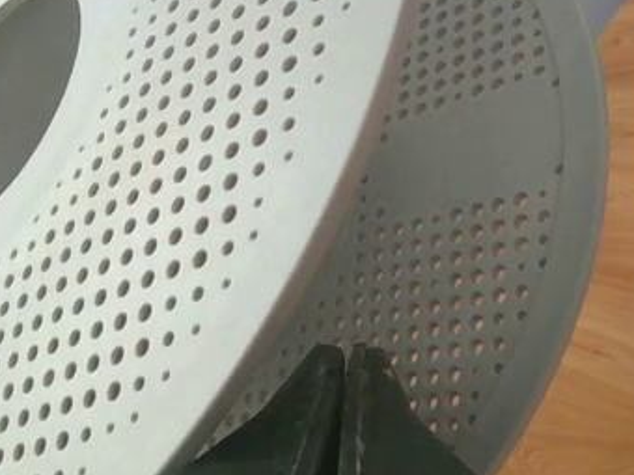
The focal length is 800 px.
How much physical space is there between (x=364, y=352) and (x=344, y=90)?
2.23 inches

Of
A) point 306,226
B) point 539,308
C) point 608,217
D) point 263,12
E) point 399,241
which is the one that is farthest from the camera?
point 608,217

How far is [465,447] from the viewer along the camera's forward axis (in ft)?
0.439

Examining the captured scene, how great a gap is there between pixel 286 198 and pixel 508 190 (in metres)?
0.066

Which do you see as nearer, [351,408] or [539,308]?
[351,408]

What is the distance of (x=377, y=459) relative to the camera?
88 millimetres

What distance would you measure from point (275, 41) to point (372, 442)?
53 mm

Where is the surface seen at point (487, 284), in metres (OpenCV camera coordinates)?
(0.031, 0.008, 0.143)

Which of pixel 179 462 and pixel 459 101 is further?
pixel 459 101

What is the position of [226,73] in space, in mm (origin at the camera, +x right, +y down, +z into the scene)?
(-12, -22, 111)

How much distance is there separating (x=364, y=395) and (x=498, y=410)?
0.033 meters

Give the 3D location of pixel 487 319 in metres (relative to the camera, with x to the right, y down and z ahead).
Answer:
(0.031, 0.015, 0.140)

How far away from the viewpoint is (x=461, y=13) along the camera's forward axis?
0.170 meters

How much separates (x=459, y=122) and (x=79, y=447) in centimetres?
9.7

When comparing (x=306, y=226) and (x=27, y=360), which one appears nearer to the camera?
(x=306, y=226)

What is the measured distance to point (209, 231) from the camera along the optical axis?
0.100 m

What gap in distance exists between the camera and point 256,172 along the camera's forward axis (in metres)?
0.100

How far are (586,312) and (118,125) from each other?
19.18 inches

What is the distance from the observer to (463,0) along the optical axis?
0.171 m

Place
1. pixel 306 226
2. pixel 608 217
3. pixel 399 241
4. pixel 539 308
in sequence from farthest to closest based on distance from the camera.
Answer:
pixel 608 217 → pixel 399 241 → pixel 539 308 → pixel 306 226

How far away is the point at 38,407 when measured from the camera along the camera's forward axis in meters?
0.109

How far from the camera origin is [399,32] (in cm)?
9.4

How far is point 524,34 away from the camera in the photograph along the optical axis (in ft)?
0.516
